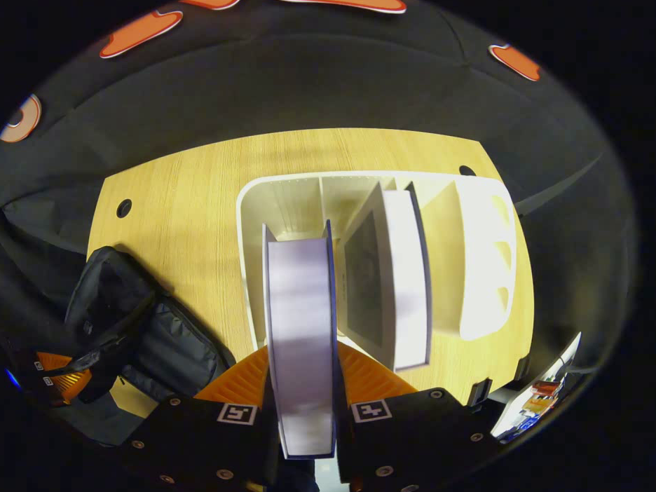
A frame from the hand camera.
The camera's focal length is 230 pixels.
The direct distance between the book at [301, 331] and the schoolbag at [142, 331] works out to 416 mm.
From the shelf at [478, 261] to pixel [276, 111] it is 436 mm.
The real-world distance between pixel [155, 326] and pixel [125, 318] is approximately 65 mm.
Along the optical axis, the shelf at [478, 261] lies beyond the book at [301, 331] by 132 mm.
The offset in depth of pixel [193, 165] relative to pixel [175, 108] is 164 mm.
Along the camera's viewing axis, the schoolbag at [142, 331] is 294 mm out.
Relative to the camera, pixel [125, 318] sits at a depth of 252 mm.
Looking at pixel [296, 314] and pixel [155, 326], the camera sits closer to pixel [296, 314].
